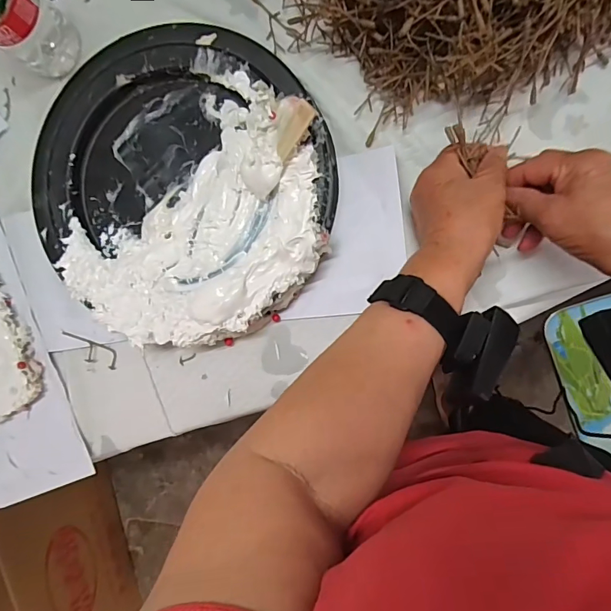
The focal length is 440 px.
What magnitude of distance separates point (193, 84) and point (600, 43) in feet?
1.189

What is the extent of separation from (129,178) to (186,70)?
4.39 inches

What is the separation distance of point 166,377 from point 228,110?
264 millimetres

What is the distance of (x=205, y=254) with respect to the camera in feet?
1.329

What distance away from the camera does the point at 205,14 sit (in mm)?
419

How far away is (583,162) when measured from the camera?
1.009 ft

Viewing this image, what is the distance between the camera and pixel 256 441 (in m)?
0.244

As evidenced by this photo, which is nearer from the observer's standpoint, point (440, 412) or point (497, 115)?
point (497, 115)

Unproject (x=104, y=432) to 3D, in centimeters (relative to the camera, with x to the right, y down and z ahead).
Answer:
(-21.1, 13.3, 46.1)

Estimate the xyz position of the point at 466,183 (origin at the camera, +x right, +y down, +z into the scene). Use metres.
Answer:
(0.119, -0.090, 0.325)

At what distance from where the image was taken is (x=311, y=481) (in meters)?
0.234

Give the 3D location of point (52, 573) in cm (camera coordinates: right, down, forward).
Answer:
(-56.3, 59.7, 97.8)

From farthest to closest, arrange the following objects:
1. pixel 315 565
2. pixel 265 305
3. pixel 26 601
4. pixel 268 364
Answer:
pixel 26 601, pixel 268 364, pixel 265 305, pixel 315 565

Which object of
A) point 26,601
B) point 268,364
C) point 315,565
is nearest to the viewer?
point 315,565

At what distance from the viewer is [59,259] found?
414 millimetres

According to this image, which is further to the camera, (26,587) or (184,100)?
(26,587)

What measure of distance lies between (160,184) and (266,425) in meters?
0.272

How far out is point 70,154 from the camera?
41.3cm

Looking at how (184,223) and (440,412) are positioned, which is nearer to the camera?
(184,223)

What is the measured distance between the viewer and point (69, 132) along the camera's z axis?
1.353 ft

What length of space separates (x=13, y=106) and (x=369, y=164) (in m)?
0.383

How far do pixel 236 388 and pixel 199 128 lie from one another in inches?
9.80

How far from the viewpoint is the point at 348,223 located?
0.412m
